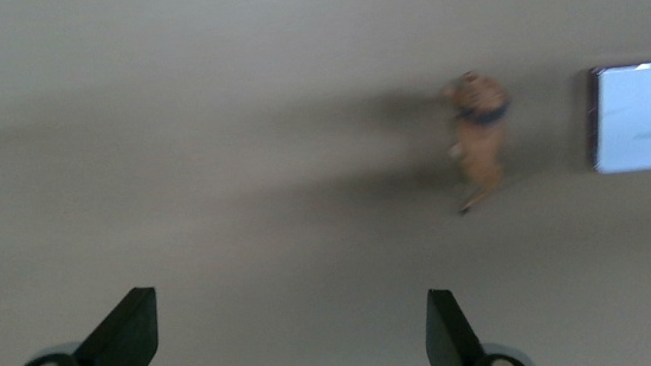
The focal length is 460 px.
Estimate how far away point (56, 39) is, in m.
0.374
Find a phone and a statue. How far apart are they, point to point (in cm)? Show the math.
Phone: pixel (640, 115), depth ≈ 36.9 cm
Statue: pixel (476, 137), depth ≈ 33.8 cm
Difference across the image ≈ 14.6 cm
Depth difference = 36.9 - 33.8 = 3.1 cm
Distance = √(difference across the image² + depth difference²) = √(14.6² + 3.1²) = 14.9 cm
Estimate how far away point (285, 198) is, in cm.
39.9
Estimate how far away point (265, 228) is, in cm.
40.5
